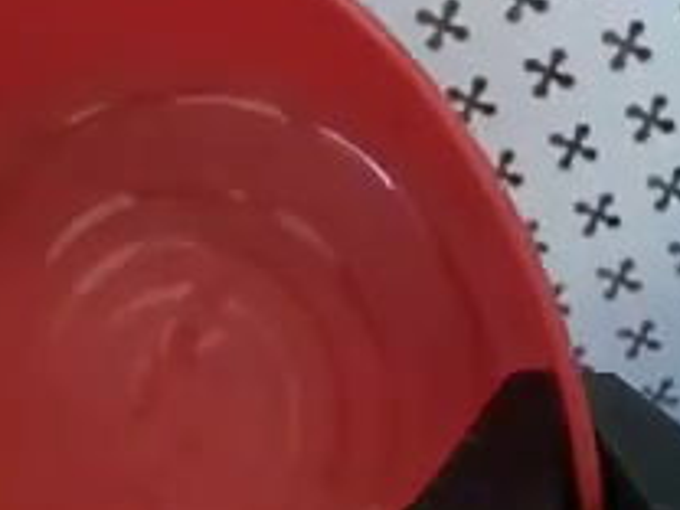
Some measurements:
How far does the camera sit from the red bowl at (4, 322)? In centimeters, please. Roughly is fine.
about 16cm
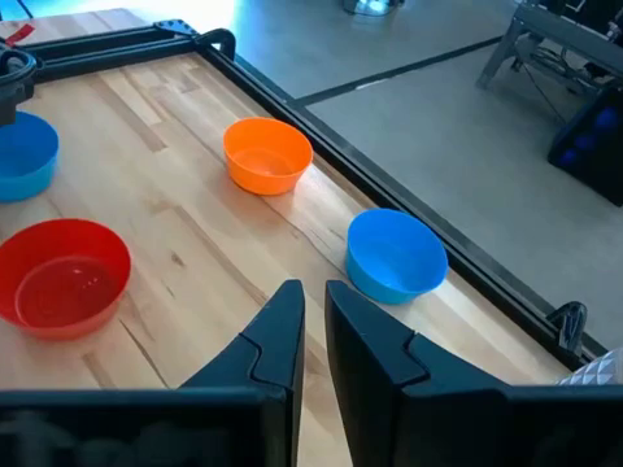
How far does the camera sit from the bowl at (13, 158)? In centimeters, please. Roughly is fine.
about 48cm
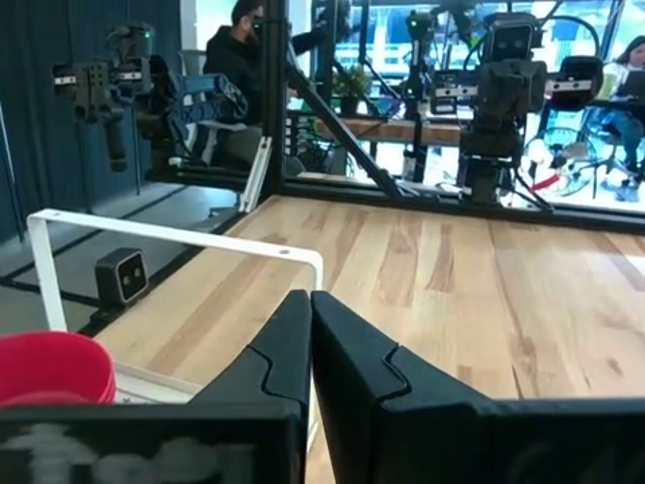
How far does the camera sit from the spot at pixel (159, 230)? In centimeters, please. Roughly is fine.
about 27cm
